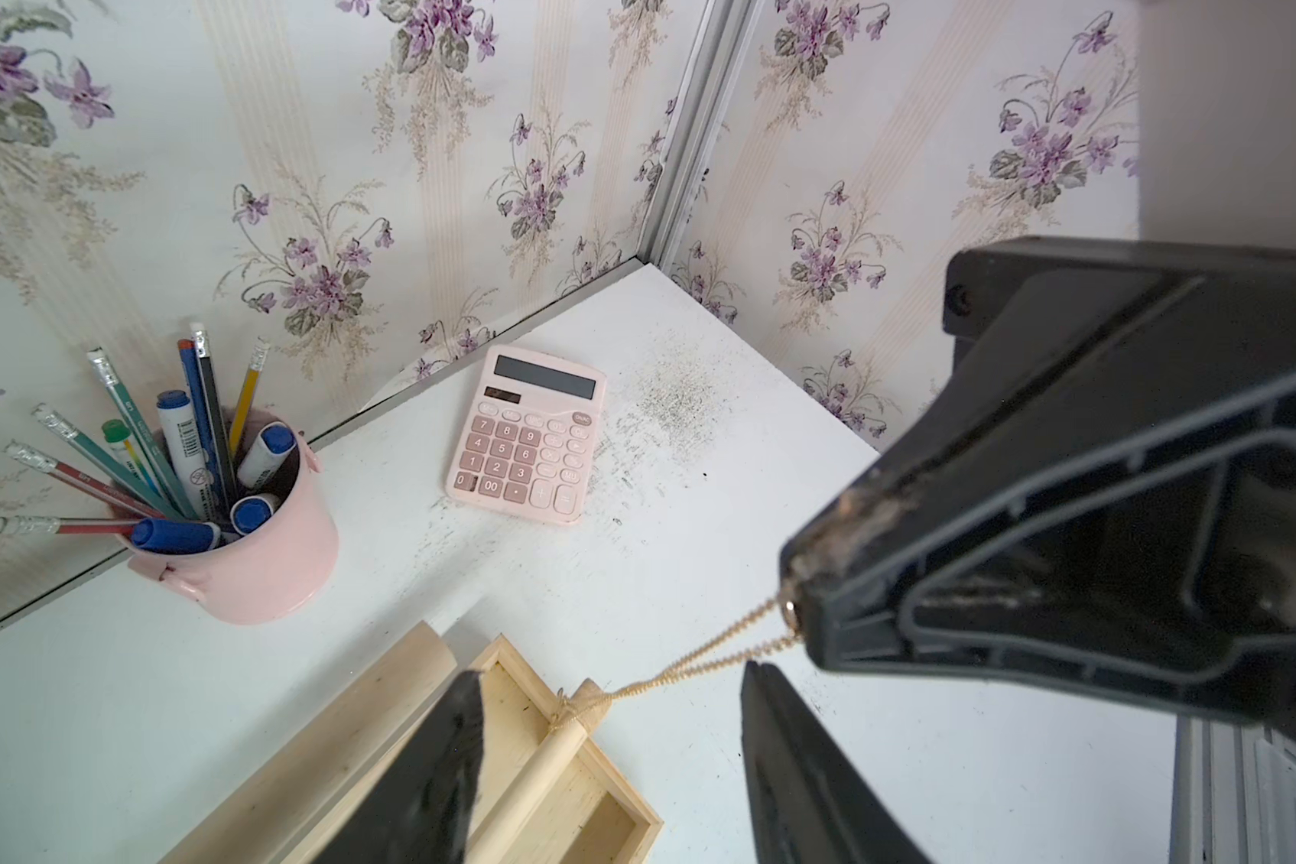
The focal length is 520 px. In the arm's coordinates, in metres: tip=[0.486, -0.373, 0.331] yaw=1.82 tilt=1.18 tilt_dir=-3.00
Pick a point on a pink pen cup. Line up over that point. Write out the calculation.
Pink pen cup: pixel (256, 579)
Going straight down, the gripper lands at: (529, 789)
Offset right in the picture ≈ -0.167 m
Offset up in the picture ≈ 0.100 m
Picture right, in the arm's axes = (cos(yaw), sin(yaw)) = (cos(1.82), sin(1.82)) = (-0.247, 0.969)
Picture up, in the arm's axes = (-sin(yaw), cos(yaw)) = (-0.969, -0.247)
Move = offset right · picture right + offset up · picture up = -0.167 · (-0.247, 0.969) + 0.100 · (-0.969, -0.247) = (-0.056, -0.187) m
New position = tip + move = (0.486, -0.373) + (-0.056, -0.187) = (0.430, -0.560) m
Distance to move = √((-0.056)² + (-0.187)²) = 0.195 m
Lined up before moving (within 0.02 m)? 0.195 ≥ 0.02, so no
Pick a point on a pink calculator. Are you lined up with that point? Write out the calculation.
Pink calculator: pixel (526, 445)
Going straight down, the gripper lands at: (529, 789)
Offset right in the picture ≈ -0.017 m
Offset up in the picture ≈ 0.248 m
Picture right, in the arm's axes = (cos(yaw), sin(yaw)) = (cos(1.82), sin(1.82)) = (-0.247, 0.969)
Picture up, in the arm's axes = (-sin(yaw), cos(yaw)) = (-0.969, -0.247)
Move = offset right · picture right + offset up · picture up = -0.017 · (-0.247, 0.969) + 0.248 · (-0.969, -0.247) = (-0.236, -0.078) m
New position = tip + move = (0.486, -0.373) + (-0.236, -0.078) = (0.250, -0.451) m
Distance to move = √((-0.236)² + (-0.078)²) = 0.249 m
Lined up (within 0.02 m)? 0.249 ≥ 0.02, so no
